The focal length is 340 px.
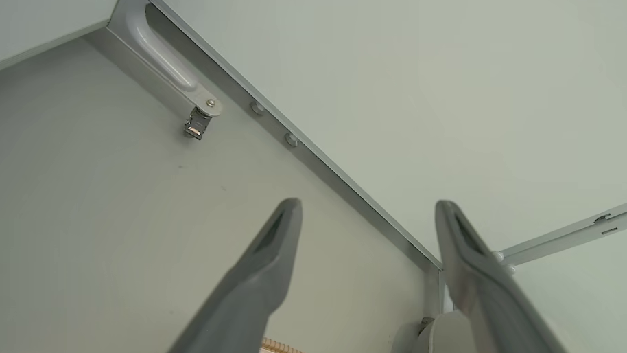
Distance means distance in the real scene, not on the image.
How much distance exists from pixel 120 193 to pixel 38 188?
8.7 cm

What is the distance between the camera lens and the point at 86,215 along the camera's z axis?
452 mm

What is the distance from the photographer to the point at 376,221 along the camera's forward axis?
884mm

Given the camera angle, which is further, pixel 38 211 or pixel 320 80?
pixel 320 80

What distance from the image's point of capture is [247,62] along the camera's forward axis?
68.4cm

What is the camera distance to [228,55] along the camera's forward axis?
2.221ft

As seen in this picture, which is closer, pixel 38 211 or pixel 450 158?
pixel 38 211

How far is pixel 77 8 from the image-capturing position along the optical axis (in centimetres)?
47.4

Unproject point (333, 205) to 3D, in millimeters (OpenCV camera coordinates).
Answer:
(50, 70, 790)

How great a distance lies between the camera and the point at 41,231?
0.415m

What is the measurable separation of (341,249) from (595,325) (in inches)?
32.46

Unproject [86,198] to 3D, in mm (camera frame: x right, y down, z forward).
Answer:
(-285, 29, 460)

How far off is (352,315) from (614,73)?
646 millimetres

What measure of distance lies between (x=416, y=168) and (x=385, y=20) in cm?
31.6

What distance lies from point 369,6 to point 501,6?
0.212 metres

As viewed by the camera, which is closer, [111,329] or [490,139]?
[111,329]

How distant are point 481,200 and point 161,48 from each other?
2.276 ft

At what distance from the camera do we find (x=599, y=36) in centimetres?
47.2

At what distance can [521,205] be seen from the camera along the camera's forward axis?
2.348 ft

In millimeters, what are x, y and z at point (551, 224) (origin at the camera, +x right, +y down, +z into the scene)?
(565, 113, 724)

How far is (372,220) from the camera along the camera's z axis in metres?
0.878
